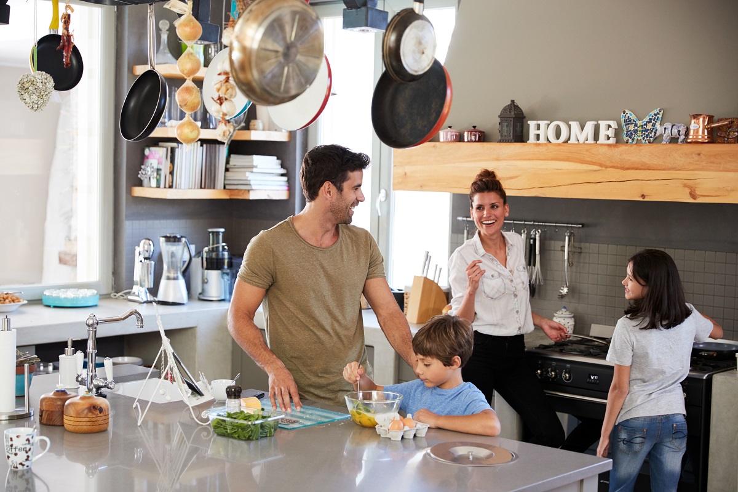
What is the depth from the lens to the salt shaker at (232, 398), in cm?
247.9
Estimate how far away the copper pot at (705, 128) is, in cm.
368.9
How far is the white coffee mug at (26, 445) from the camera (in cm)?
203.3
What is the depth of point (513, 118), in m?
4.254
